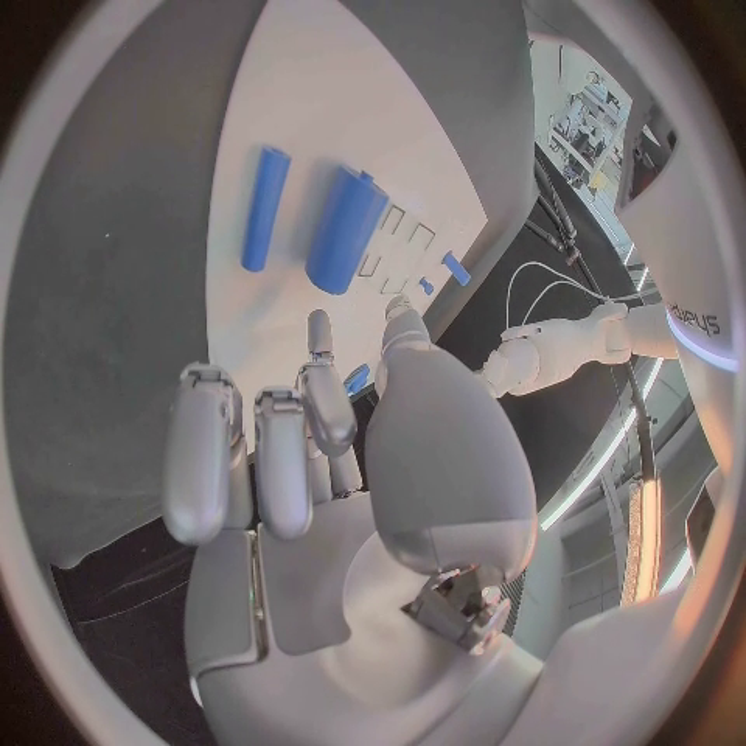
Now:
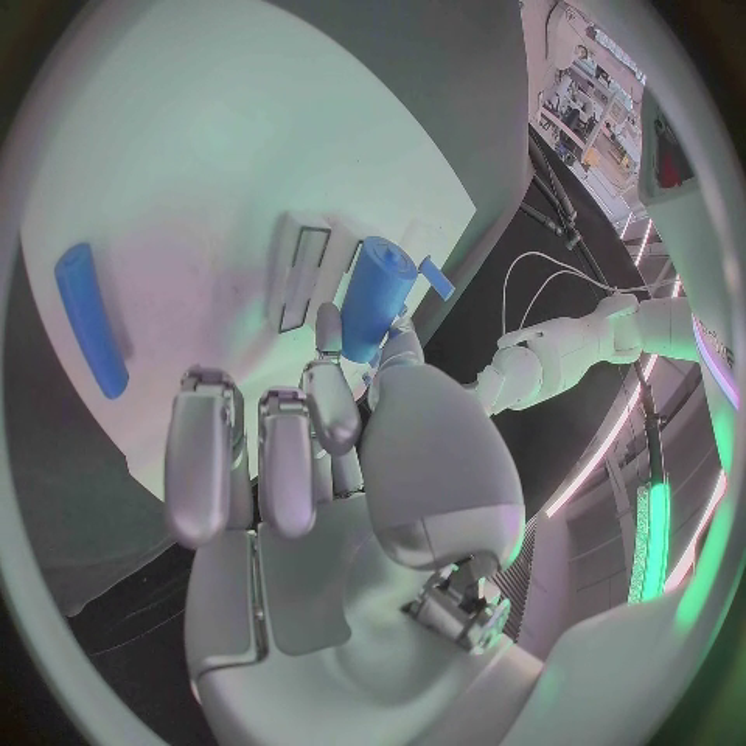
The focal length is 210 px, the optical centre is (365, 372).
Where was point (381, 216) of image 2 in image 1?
[426, 212]
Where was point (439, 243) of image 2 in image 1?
[459, 241]
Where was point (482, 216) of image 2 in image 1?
[493, 225]
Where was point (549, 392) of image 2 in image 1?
[545, 381]
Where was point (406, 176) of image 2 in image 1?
[445, 186]
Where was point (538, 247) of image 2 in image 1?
[540, 259]
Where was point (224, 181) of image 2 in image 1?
[359, 162]
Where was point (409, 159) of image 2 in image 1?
[448, 175]
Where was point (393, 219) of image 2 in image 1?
[433, 216]
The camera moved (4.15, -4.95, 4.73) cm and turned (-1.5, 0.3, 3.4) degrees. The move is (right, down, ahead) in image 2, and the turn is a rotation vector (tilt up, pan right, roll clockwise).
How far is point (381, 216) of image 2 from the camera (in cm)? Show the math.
In image 1: (426, 212)
Lens distortion: too large to triangulate
Depth ≈ 13.2 cm
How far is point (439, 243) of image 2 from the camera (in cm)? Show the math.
In image 1: (459, 241)
Lens distortion: too large to triangulate
Depth ≈ 22.9 cm
